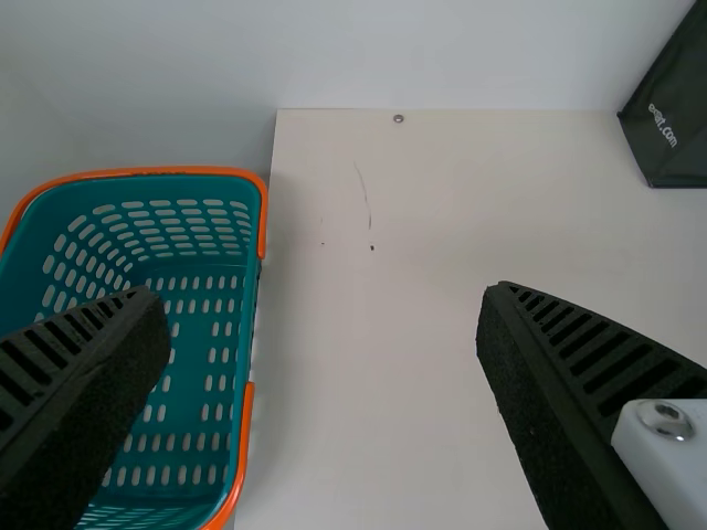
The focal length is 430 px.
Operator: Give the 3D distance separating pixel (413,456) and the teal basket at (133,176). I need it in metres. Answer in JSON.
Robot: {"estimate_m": 0.437}
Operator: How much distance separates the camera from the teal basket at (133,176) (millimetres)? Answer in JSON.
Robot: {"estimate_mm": 506}
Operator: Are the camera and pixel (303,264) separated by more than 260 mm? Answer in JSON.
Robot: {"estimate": true}
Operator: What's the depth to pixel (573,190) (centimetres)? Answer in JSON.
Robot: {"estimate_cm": 54.3}
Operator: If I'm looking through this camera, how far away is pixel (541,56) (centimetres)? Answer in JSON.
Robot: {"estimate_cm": 53.9}
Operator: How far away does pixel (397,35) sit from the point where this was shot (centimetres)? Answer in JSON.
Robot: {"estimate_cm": 51.8}
